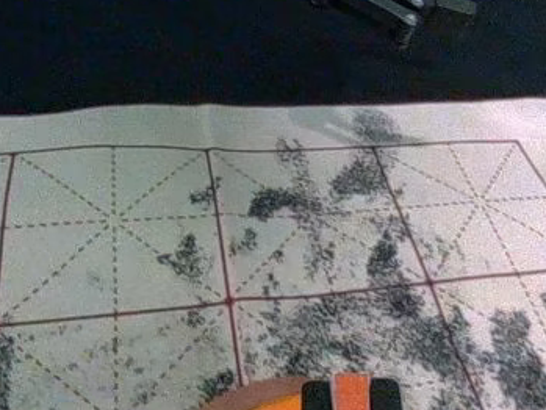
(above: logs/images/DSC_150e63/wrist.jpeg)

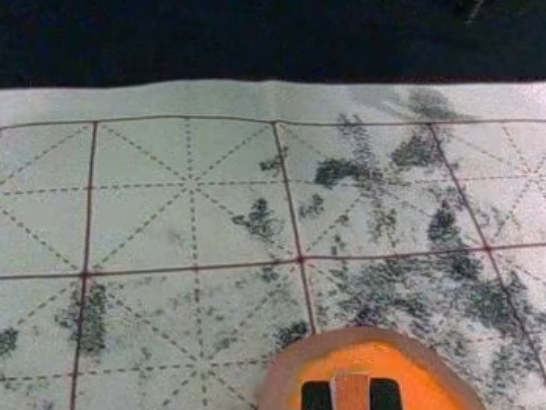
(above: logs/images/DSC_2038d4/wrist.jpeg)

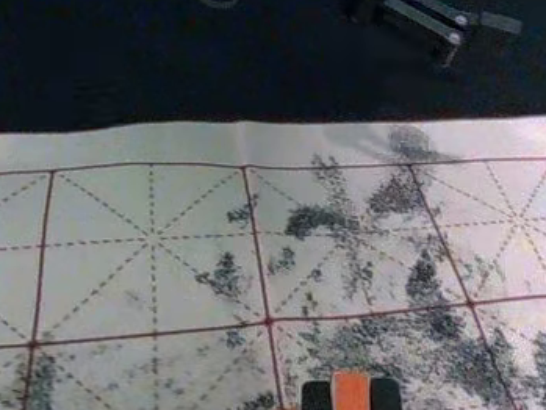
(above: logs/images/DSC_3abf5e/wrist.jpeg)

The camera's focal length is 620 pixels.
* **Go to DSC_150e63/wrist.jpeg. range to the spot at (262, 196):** 32.7cm
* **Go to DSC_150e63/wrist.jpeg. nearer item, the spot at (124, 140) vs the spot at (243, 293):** The spot at (243, 293)
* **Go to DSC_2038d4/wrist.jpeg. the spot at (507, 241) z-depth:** 31.5cm
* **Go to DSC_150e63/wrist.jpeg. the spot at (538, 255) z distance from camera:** 31.6cm
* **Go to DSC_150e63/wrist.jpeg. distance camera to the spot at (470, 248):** 31.6cm
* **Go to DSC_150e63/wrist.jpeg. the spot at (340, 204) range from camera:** 32.9cm
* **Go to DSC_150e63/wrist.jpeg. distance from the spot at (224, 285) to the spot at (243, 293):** 1.0cm
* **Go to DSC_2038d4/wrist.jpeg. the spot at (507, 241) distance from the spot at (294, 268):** 11.5cm
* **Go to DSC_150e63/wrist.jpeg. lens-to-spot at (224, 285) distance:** 28.7cm
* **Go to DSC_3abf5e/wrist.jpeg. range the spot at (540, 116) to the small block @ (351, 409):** 31.5cm
